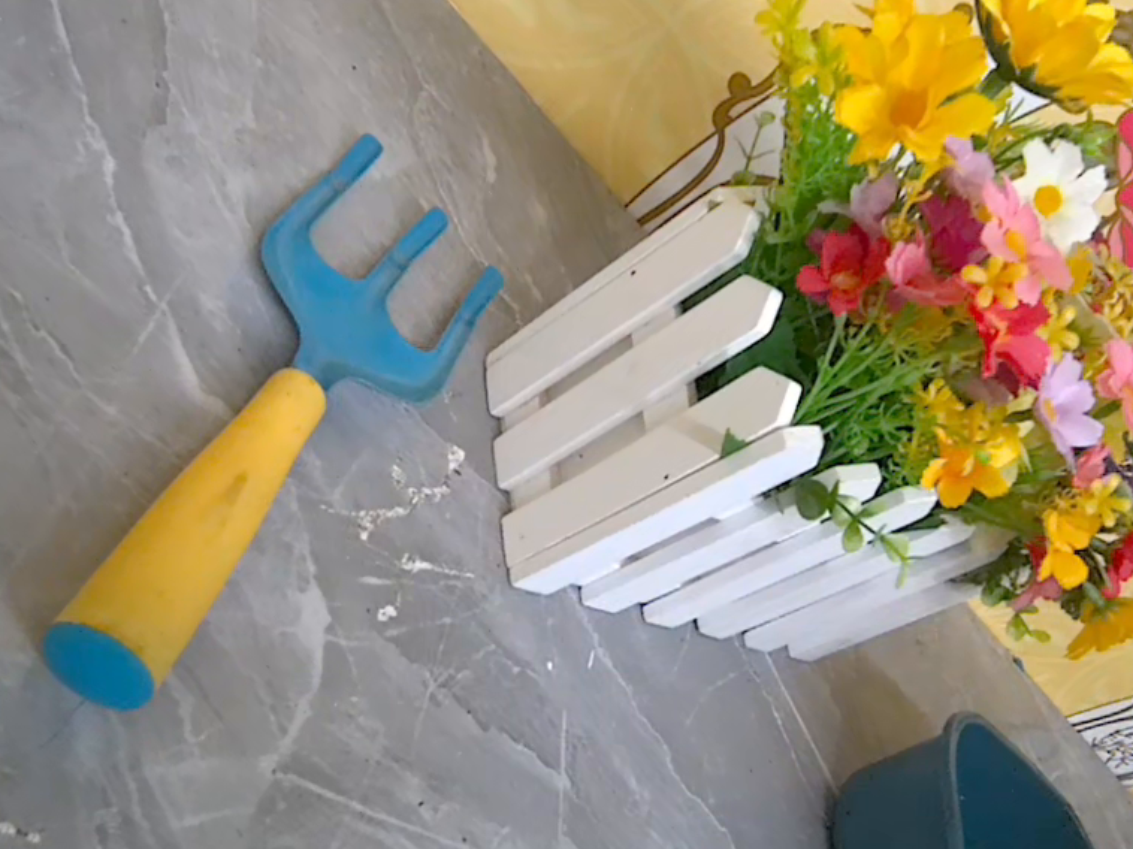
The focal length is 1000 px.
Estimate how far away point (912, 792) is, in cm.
40.7
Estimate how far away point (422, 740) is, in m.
0.29
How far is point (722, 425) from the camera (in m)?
0.29
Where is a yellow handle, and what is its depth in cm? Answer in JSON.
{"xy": [118, 637], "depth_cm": 20.9}
